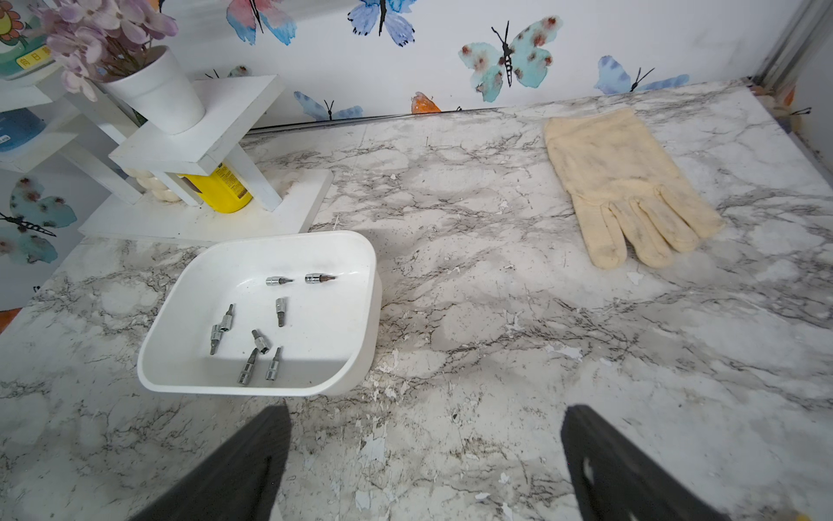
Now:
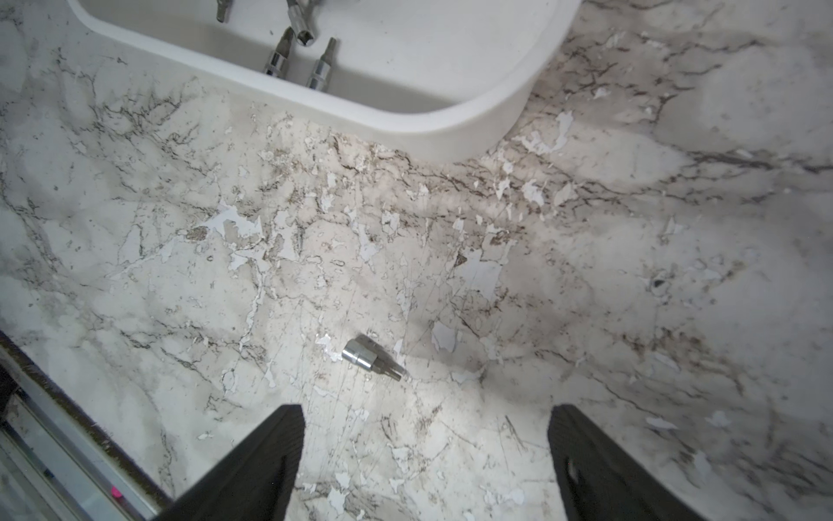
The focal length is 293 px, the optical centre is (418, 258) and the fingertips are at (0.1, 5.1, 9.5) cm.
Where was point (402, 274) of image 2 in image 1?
[332, 468]
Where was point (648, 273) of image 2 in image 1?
[449, 413]
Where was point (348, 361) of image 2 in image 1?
out of view
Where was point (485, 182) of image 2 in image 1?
[367, 395]
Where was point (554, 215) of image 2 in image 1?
[402, 400]
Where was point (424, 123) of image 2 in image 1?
[328, 383]
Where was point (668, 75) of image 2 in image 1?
[429, 323]
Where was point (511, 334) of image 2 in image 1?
[398, 478]
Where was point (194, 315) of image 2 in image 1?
out of view
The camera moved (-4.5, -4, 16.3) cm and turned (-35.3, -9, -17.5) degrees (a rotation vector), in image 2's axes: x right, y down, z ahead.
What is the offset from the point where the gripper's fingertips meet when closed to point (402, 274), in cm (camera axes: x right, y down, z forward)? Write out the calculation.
In image 1: (332, 468)
Lens distortion: small, but non-square pixels can throw off triangulation
Estimated depth ≈ 16.0 cm
Right of the camera = (x - centre x) · depth / focal length = (402 - 418) · 16.0 / 293 = -0.9 cm
Down from the camera = (y - centre y) · depth / focal length = (274 - 258) · 16.0 / 293 = 0.9 cm
Offset = (right, down, depth) - fingertips = (-0.9, 0.9, 16.0) - (0.1, 5.1, 9.5) = (-1.0, -4.2, 6.5) cm
Between the fingers? no
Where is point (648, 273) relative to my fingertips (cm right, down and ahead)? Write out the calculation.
In image 1: (449, 413)
Lens distortion: small
With the camera's turn undone = (449, 413) rotated by (35.3, 9, 17.5) degrees = (473, 232)
Shift in x = 473 - 648 = -175 px
Pixels from centre = 473 - 418 = 55 px
Depth = (focal length · move right - pixels from centre · move ahead) / shift = (293 · (-4.5) - 55 · 16.3) / (-175) = (-1318.5 - 896.5) / (-175) = -2215 / (-175) = 12.7 cm
Right of the camera = (x - centre x) · depth / focal length = (648 - 418) · 12.7 / 293 = 10.0 cm
Down from the camera = (y - centre y) · depth / focal length = (273 - 258) · 12.7 / 293 = 0.7 cm
Offset = (right, down, depth) - fingertips = (10.0, 0.7, 12.7) - (0.1, 5.1, 9.5) = (9.9, -4.4, 3.2) cm
Between the fingers? no
